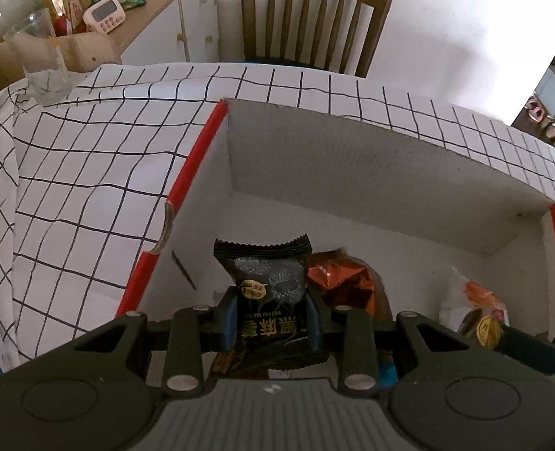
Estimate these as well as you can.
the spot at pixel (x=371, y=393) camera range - 6 cm.
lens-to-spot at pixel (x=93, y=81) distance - 34 cm.
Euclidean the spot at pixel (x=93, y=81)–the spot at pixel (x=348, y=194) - 38 cm.
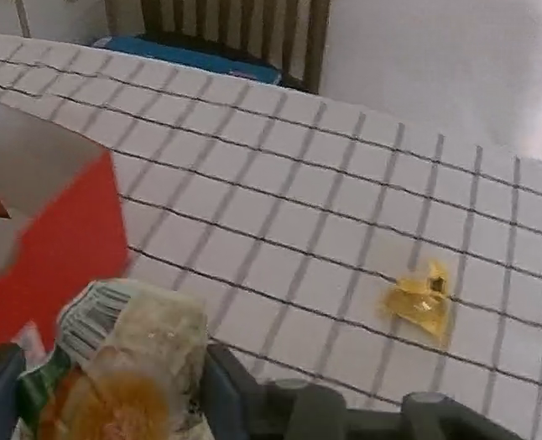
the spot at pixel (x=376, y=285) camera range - 43 cm.
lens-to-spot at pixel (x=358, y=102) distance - 129 cm.
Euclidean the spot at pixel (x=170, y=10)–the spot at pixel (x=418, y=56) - 51 cm.
